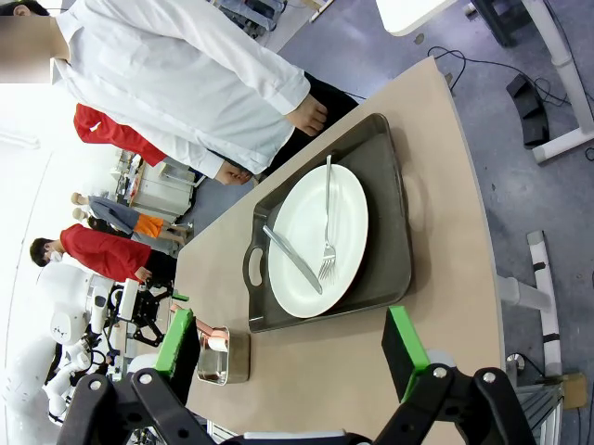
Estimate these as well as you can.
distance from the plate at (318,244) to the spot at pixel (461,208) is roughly twenty-five centimetres
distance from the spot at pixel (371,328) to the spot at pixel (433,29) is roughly one hundred seventy-five centimetres
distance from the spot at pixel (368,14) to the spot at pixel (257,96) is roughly one hundred ninety-one centimetres
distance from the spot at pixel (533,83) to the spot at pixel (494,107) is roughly twenty centimetres
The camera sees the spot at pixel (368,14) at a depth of two hundred six centimetres.
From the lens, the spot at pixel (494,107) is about one hundred fourteen centimetres away.
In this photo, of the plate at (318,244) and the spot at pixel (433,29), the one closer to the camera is the plate at (318,244).
